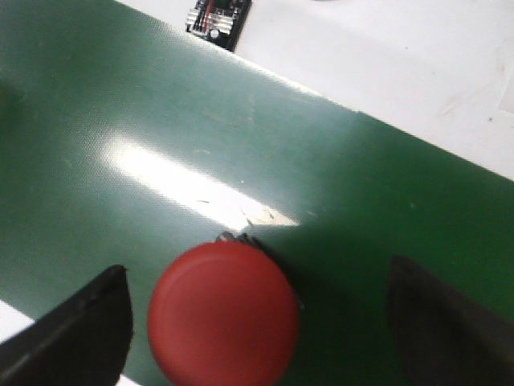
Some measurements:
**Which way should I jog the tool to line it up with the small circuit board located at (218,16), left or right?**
Left

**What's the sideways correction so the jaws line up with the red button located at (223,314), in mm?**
10 millimeters left

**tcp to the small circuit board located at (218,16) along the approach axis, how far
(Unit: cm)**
Roughly 17.9 centimeters

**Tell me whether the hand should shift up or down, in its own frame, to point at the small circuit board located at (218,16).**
Up

